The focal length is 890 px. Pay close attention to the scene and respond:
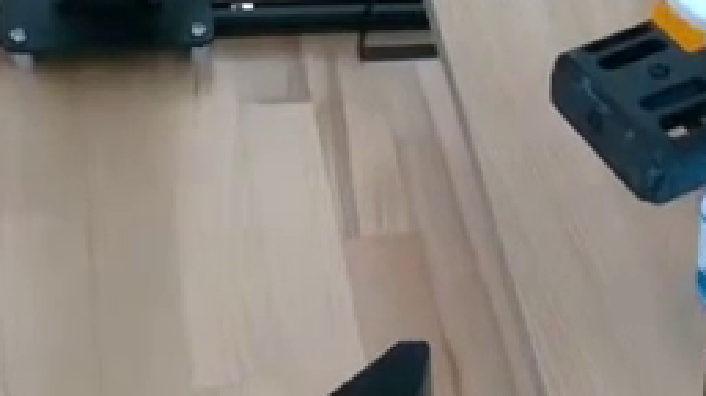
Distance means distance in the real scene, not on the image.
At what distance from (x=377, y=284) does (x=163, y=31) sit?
21.5cm

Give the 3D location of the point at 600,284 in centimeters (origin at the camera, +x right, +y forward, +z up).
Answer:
(11.0, 37.9, -3.8)

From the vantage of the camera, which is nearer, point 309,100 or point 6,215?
point 6,215

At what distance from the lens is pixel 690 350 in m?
0.365

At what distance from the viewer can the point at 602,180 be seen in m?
0.411

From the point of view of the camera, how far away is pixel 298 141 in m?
0.586

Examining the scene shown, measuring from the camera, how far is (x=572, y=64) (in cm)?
24.5

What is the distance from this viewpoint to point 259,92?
0.605m

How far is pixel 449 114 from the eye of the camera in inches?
24.05

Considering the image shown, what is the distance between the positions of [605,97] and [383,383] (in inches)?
6.46

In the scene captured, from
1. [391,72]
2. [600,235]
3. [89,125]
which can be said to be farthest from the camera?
[391,72]

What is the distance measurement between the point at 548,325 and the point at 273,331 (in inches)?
7.66

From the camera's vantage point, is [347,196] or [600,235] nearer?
[600,235]

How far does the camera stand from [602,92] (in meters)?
0.235

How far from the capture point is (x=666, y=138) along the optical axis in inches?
8.80

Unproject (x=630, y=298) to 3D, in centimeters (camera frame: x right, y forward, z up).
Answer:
(12.3, 37.7, -4.4)

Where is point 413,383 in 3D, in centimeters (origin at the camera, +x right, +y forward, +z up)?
(0.7, 9.2, -1.9)

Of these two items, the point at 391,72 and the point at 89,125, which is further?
the point at 391,72

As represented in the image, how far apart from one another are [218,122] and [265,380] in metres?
0.179

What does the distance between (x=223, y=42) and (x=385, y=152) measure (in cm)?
13.8

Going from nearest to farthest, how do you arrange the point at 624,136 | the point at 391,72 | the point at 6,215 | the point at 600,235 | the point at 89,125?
the point at 624,136 → the point at 600,235 → the point at 6,215 → the point at 89,125 → the point at 391,72

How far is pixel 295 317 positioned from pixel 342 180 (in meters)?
0.101

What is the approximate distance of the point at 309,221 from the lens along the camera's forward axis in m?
0.554
